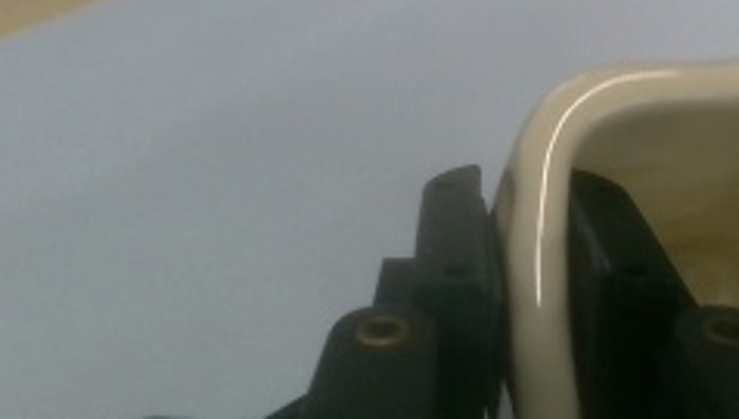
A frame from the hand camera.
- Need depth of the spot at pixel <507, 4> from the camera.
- 211 mm
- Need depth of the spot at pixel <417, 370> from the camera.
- 67 mm
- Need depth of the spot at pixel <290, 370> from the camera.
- 182 mm
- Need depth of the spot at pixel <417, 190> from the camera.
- 195 mm
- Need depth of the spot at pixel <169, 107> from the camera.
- 206 mm
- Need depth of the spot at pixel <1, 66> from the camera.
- 212 mm
